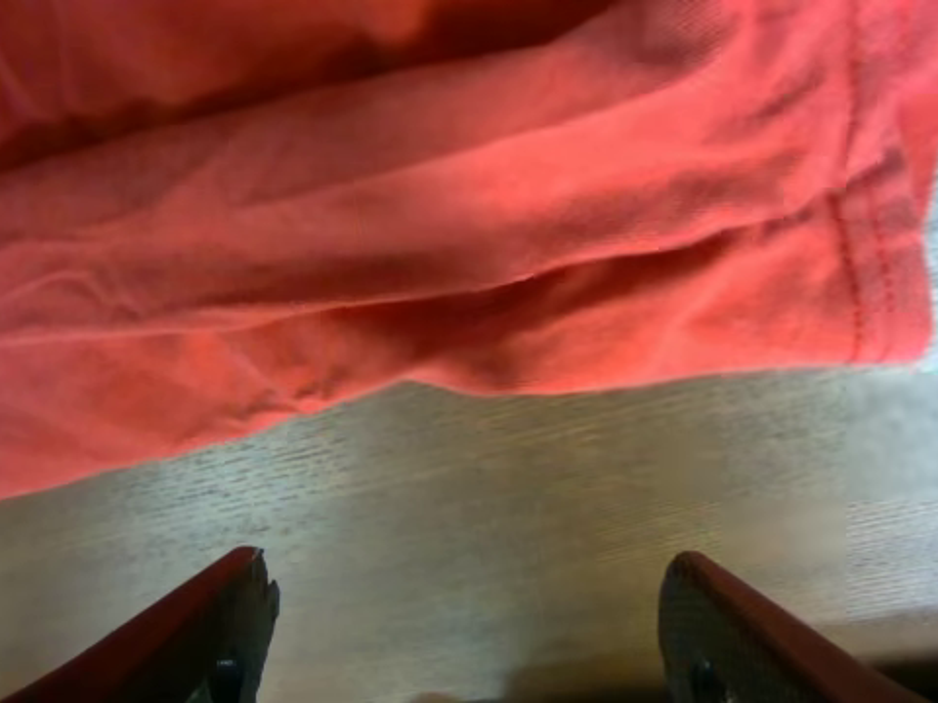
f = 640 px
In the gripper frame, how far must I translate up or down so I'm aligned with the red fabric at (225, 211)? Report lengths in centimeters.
Just 3.9 centimeters up.

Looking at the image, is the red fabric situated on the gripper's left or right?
Going by the photo, left.

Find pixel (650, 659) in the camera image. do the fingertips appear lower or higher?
In the camera image, the fingertips appear higher than pixel (650, 659).

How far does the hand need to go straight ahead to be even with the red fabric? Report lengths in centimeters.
Roughly 7.6 centimeters ahead of the tips.

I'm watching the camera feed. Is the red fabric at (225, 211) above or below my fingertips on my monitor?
In the shot, the red fabric at (225, 211) is above the fingertips.

